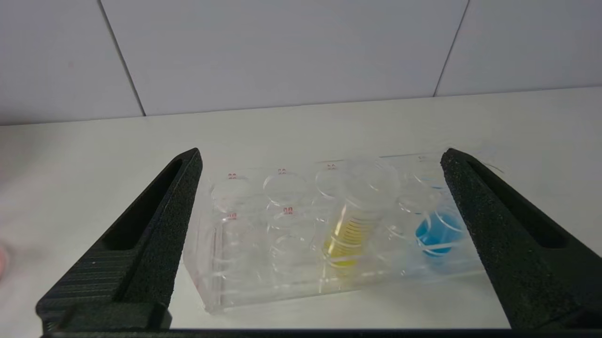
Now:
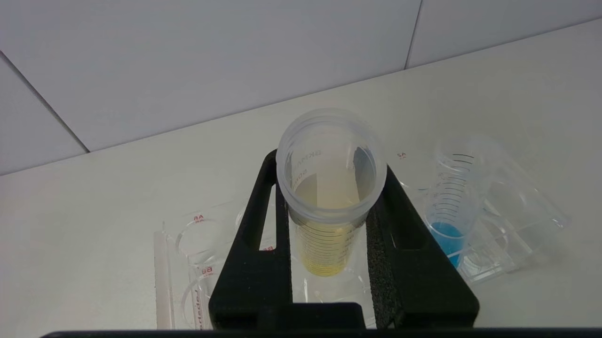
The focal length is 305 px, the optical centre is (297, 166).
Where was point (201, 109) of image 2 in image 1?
[247, 95]
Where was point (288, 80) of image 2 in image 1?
[325, 83]
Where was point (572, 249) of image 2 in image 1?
hidden
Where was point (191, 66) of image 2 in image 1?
[248, 56]
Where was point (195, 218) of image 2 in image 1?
[229, 175]
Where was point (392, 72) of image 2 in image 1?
[418, 94]
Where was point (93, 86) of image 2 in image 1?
[167, 57]
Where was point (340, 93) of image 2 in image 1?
[368, 103]
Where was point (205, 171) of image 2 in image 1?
[241, 143]
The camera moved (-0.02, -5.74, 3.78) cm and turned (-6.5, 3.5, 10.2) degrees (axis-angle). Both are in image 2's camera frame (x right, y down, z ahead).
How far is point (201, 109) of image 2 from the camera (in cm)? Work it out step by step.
Match in image 1: (247, 95)
Lens distortion: small
With the camera's turn undone = (247, 95) rotated by (6.5, -3.5, -10.2) degrees = (210, 69)
Parallax in y = 69 − 109 = -40 px
Pixels from centre = 69 − 166 = -97 px
Depth = (focal length × move down − pixels from centre × move ahead) ÷ parallax = (305 × (-5.74) − (-97) × 3.78) ÷ (-40) = (-1750.7 − (-366.66)) ÷ (-40) = -1384.04 ÷ (-40) = 34.6 cm
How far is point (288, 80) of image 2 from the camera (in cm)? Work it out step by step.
Match in image 1: (325, 83)
Lens distortion: small
With the camera's turn undone = (325, 83) rotated by (6.5, -3.5, -10.2) degrees = (288, 43)
Parallax in y = 43 − 80 = -37 px
Pixels from centre = 43 − 166 = -123 px
Depth = (focal length × move down − pixels from centre × move ahead) ÷ parallax = (305 × (-5.74) − (-123) × 3.78) ÷ (-37) = (-1750.7 − (-464.94)) ÷ (-37) = -1285.76 ÷ (-37) = 34.8 cm
